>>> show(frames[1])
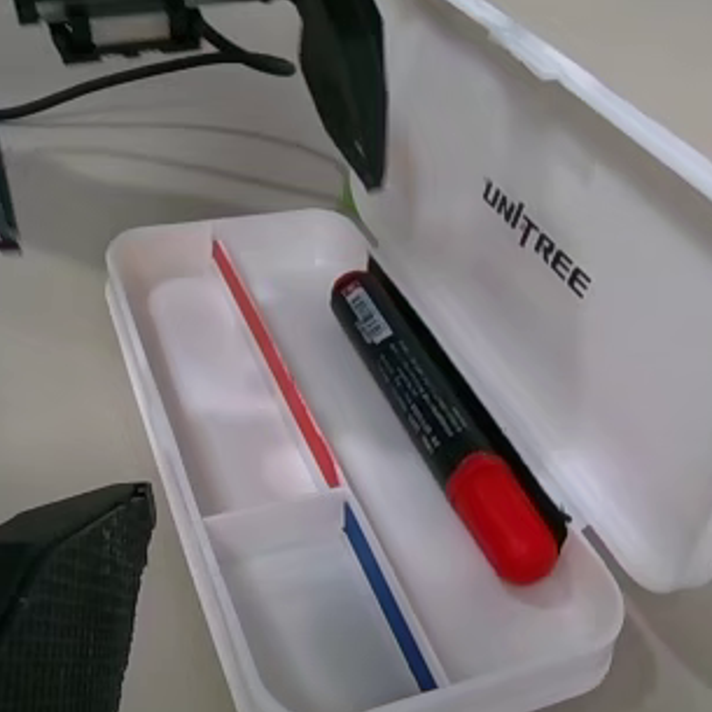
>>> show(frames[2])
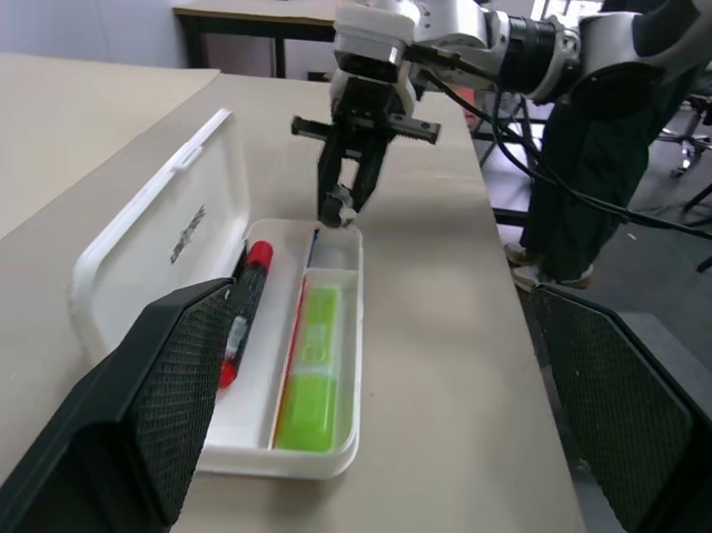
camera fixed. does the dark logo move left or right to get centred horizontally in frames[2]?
Right.
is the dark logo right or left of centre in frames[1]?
Right.
